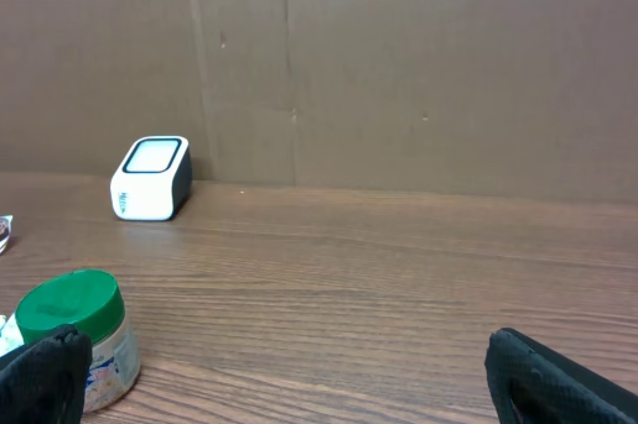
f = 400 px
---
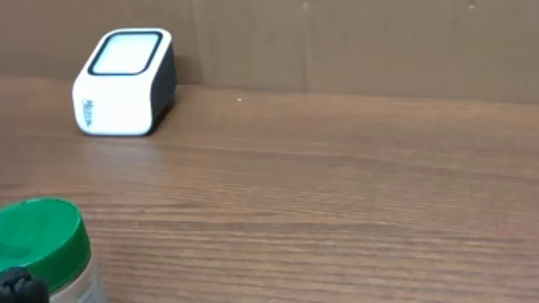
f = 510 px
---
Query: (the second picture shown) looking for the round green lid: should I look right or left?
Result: Left.
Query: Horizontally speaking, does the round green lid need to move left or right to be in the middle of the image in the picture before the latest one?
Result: Right.
